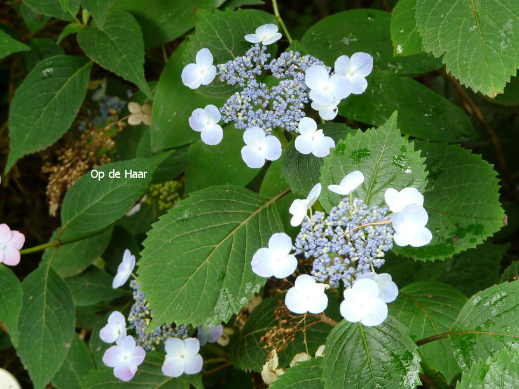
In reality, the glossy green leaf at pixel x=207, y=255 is 6.7 centimetres wide.
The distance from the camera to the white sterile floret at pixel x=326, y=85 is 41.4 centimetres.
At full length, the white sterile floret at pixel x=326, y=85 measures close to 2.5 centimetres.
